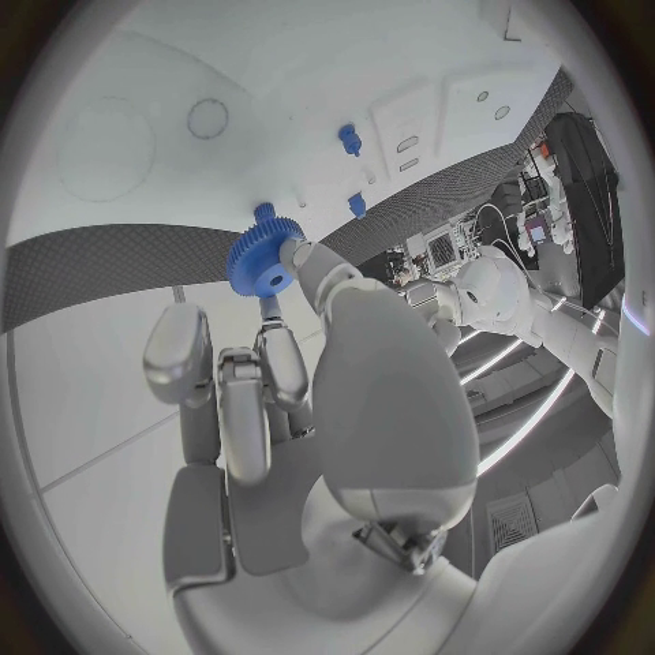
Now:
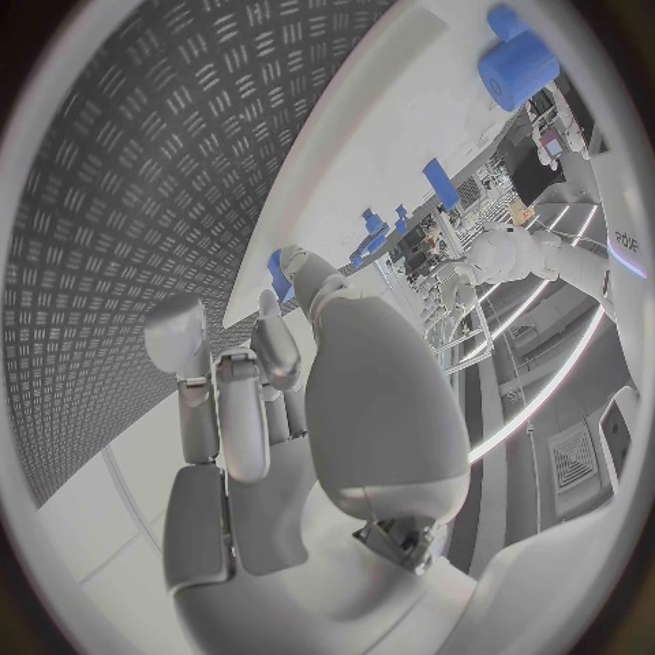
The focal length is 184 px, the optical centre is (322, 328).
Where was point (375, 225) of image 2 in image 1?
moved
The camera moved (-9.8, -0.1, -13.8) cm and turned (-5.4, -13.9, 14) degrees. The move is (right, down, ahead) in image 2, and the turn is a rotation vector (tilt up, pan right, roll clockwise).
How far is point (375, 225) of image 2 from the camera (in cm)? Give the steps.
In image 1: it moved, so can't triangulate
Depth by eye ≈ 12.6 cm
